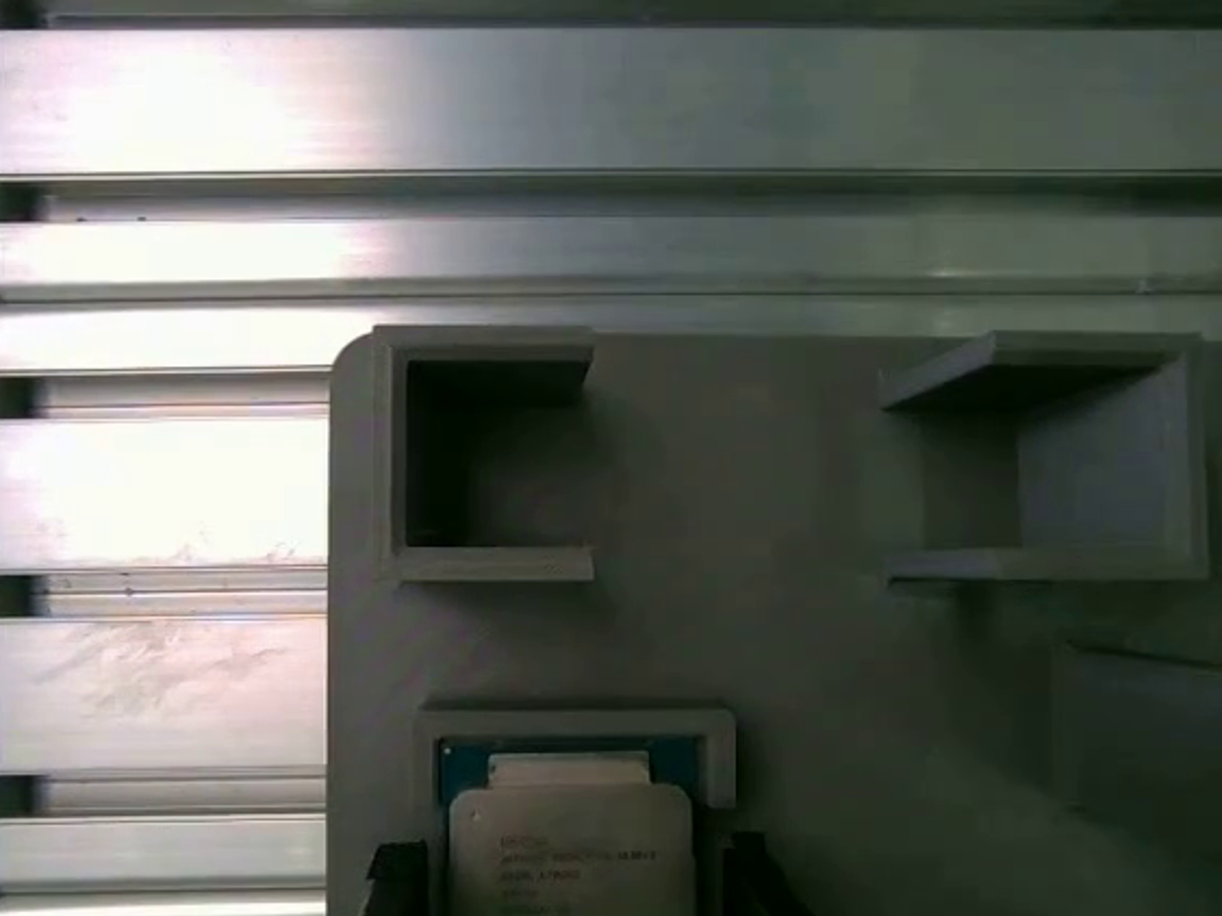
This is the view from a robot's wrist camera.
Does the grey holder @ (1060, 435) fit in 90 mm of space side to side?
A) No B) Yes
B) Yes
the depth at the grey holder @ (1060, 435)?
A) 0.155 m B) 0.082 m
A) 0.155 m
